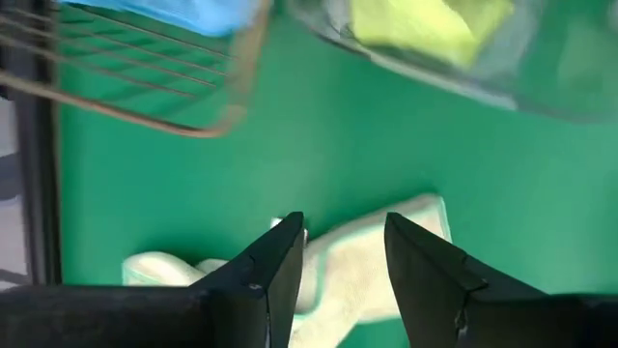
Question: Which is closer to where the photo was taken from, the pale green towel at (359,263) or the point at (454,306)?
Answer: point at (454,306)

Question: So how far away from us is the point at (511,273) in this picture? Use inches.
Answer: 11.0

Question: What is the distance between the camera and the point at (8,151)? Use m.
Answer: 0.268

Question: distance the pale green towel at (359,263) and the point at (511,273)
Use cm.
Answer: 14.2

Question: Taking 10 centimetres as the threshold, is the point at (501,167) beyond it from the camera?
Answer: Yep

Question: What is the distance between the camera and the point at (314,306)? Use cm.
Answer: 26.3

